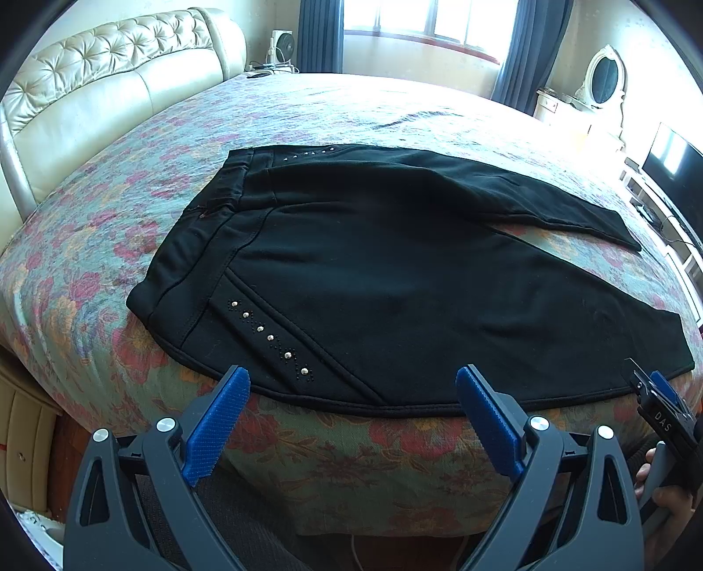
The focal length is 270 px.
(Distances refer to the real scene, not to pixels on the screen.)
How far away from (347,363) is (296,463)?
0.252 feet

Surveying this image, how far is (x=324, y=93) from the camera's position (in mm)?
707

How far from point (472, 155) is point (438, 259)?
36.8 cm

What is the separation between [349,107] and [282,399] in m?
0.70

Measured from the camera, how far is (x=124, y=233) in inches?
9.74

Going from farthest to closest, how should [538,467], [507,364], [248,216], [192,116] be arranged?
[192,116]
[248,216]
[507,364]
[538,467]

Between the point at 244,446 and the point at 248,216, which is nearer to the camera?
the point at 244,446

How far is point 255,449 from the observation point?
148 millimetres

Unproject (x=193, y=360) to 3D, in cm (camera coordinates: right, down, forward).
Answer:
(-11.4, 4.8, 16.6)

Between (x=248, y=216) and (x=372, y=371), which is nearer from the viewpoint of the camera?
(x=372, y=371)

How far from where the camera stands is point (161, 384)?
0.16 m

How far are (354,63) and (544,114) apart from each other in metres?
2.05

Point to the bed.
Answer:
(109, 245)

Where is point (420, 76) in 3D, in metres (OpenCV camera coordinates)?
(0.721, -2.284, 2.077)

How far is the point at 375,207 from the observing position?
0.28 metres

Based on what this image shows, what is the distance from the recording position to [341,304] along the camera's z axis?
0.666ft

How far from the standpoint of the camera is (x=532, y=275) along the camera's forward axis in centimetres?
24.0

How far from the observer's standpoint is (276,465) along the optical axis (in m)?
0.14
